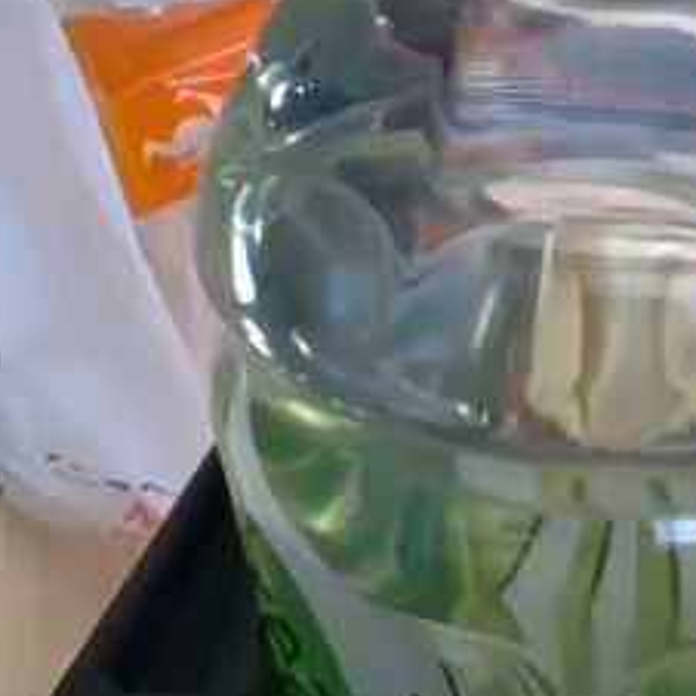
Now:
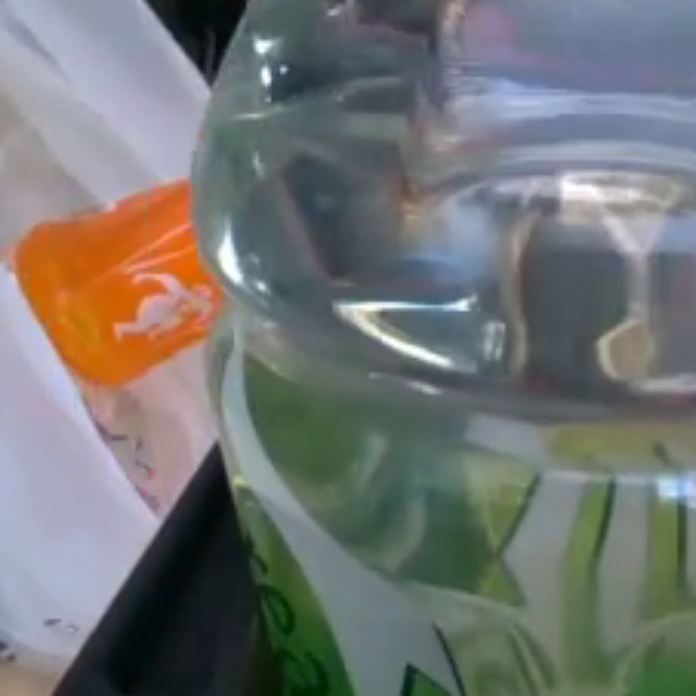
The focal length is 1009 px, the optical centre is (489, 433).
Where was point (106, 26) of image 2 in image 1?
out of view
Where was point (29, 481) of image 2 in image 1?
[55, 290]
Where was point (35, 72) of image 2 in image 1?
out of view
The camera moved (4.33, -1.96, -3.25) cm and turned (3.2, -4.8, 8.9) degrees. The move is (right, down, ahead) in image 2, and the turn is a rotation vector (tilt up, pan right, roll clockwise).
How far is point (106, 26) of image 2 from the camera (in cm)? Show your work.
Same point in image 1: out of view, so can't triangulate
Estimated depth ≈ 40.7 cm
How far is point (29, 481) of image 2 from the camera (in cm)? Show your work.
Same point in image 1: (55, 290)
Lens distortion: small
Without the rotation = (55, 290) rotated by (-3.2, 4.8, -8.9) degrees = (142, 410)
Parallax in x = 142 - 29 = 113 px
Pixels from centre = 142 - 489 = -347 px
Depth = (focal length * move right - pixels from centre * move ahead) / parallax = (1009 * 4.33 - (-347) * (-3.25)) / 113 = (4368.97 - 1127.75) / 113 = 3241.22 / 113 = 28.7 cm
